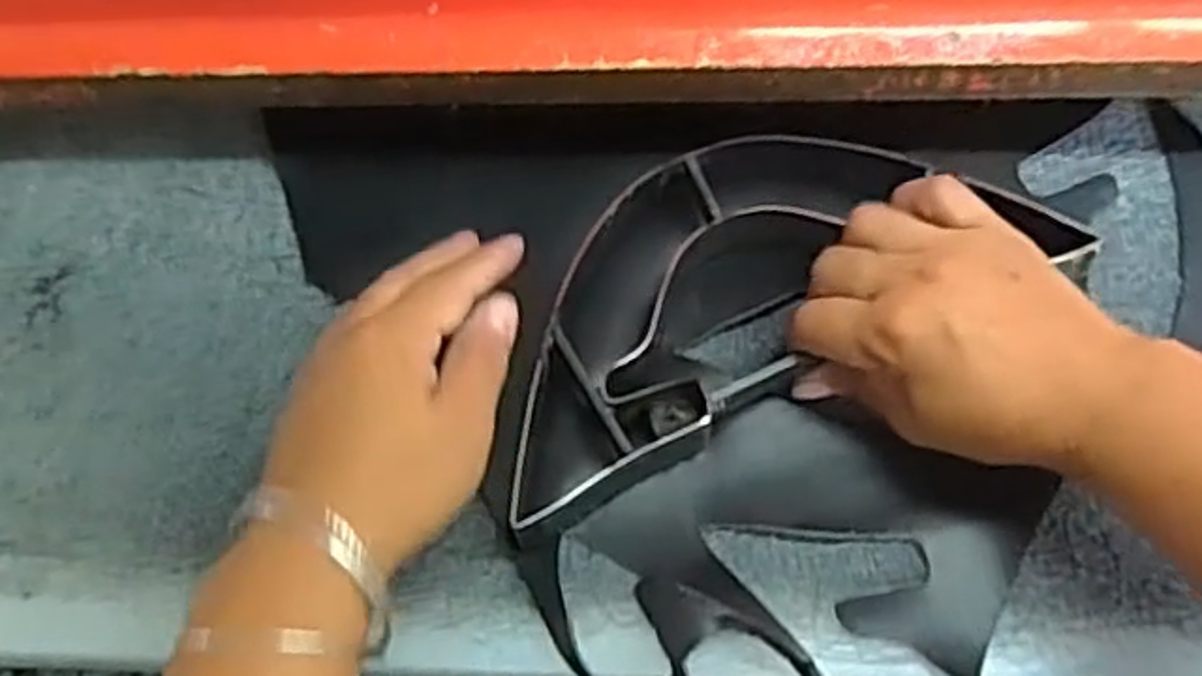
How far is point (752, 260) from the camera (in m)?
0.452
